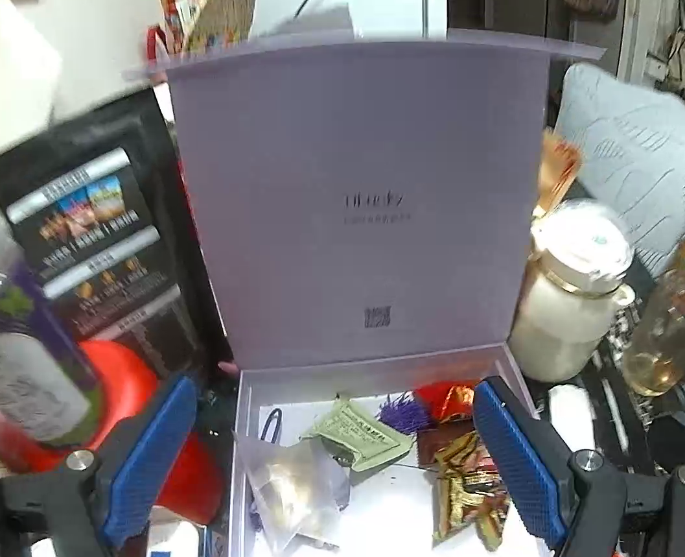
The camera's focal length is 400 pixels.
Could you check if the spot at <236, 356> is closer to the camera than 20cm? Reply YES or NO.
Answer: NO
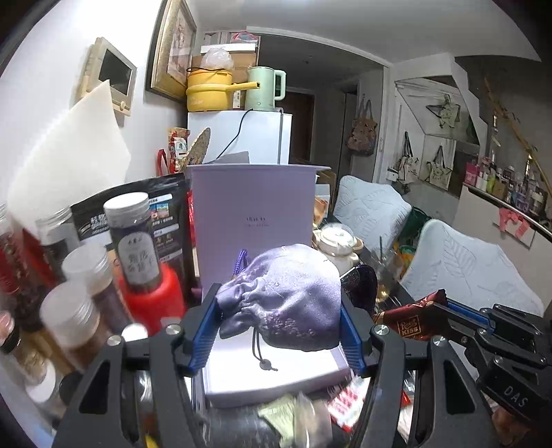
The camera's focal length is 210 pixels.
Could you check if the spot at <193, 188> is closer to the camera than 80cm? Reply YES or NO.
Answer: YES
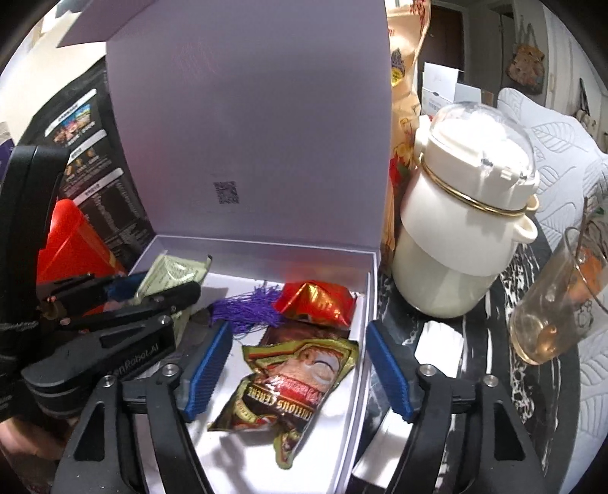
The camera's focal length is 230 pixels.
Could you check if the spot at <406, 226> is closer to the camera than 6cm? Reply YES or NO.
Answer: NO
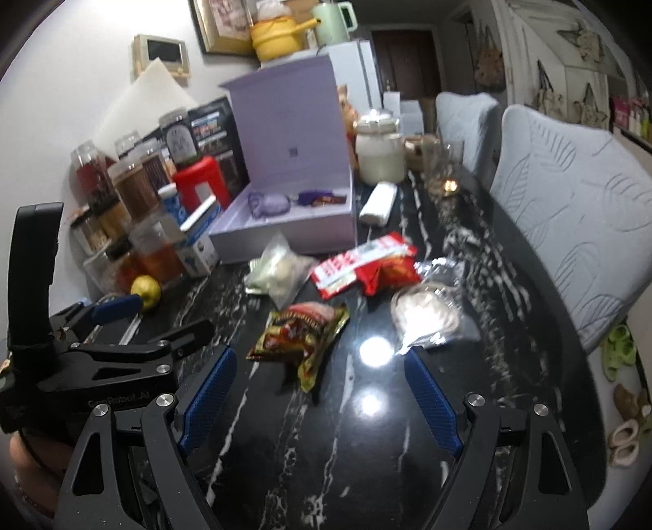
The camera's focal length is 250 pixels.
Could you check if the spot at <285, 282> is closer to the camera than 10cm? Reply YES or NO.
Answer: NO
